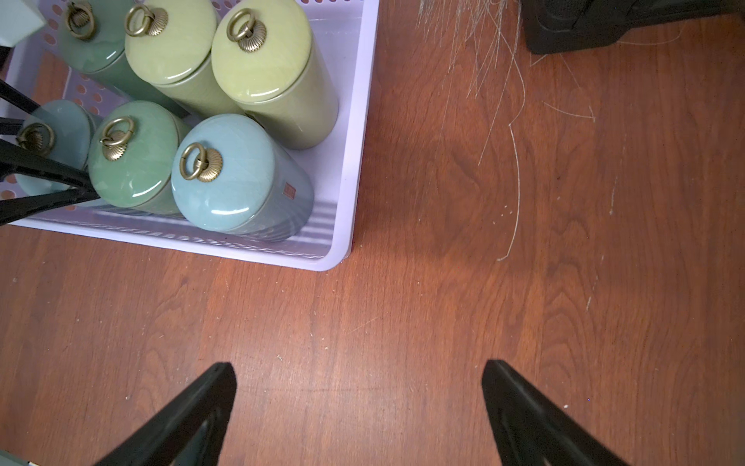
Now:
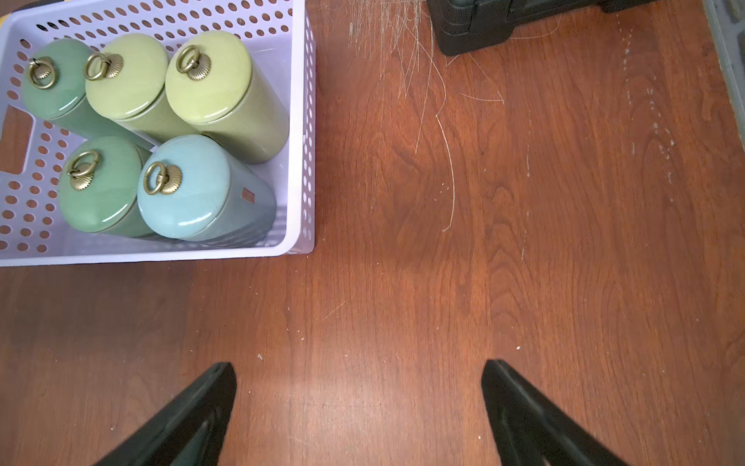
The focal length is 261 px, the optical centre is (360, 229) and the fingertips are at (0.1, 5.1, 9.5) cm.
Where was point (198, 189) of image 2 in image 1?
[238, 180]
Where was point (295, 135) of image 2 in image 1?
[353, 133]
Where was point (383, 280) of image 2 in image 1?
[422, 302]
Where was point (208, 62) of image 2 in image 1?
[264, 31]
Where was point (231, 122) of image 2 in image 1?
[279, 104]
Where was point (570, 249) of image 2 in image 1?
[648, 308]
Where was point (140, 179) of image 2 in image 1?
[176, 158]
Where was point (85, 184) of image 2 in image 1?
[118, 155]
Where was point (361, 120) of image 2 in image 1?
[420, 117]
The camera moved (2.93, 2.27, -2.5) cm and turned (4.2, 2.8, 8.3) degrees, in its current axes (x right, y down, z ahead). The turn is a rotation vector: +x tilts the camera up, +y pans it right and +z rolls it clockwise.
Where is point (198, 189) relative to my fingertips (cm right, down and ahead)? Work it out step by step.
Same point in image 1: (238, 180)
Lens distortion: small
Without the rotation = (238, 180) rotated by (-4.2, -2.8, -8.3) degrees = (219, 218)
Parallax in y = 218 − 189 = 29 px
Pixels from centre = 218 − 229 = -11 px
Depth = (focal length × move down − pixels from centre × move ahead) / parallax = (261 × 2.27 − (-11) × (-2.5)) / 29 = (592.47 − 27.5) / 29 = 564.97 / 29 = 19.5 cm
Right of the camera ≈ -12.1 cm
Down from the camera ≈ -2.8 cm
Offset = (right, down, depth) − fingertips = (-12.1, -2.8, 19.5) − (0.1, 5.1, 9.5) = (-12.2, -7.9, 10.0) cm
If I closed now, would that point be between the fingertips? no
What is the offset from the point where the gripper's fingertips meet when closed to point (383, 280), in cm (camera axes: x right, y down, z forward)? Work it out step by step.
Same point in image 1: (422, 302)
Lens distortion: small
Without the rotation = (422, 302) rotated by (-4.2, -2.8, -8.3) degrees = (421, 313)
Parallax in x = 421 − 383 = 38 px
Pixels from centre = 421 − 360 = 61 px
Depth = (focal length × move right − pixels from centre × move ahead) / parallax = (261 × 2.93 − 61 × (-2.5)) / 38 = (764.73 − (-152.5)) / 38 = 917.23 / 38 = 24.1 cm
Right of the camera ≈ 2.1 cm
Down from the camera ≈ 4.4 cm
Offset = (right, down, depth) − fingertips = (2.1, 4.4, 24.1) − (0.1, 5.1, 9.5) = (2.0, -0.7, 14.6) cm
If I closed now, would that point be between the fingertips? no
